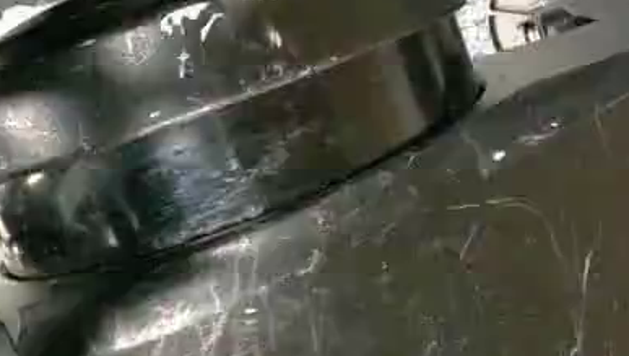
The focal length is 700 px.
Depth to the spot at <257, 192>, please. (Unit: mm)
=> The camera is 111 millimeters from the spot at <257, 192>.
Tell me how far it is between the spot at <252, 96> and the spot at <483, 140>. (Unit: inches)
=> Straight line: 1.6 inches.
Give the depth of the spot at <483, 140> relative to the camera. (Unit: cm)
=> Roughly 12.0 centimeters.
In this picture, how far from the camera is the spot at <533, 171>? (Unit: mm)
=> The camera is 123 millimeters from the spot at <533, 171>.
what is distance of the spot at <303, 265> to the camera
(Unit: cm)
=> Around 10.8 centimeters.
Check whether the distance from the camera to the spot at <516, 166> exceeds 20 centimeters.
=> nope
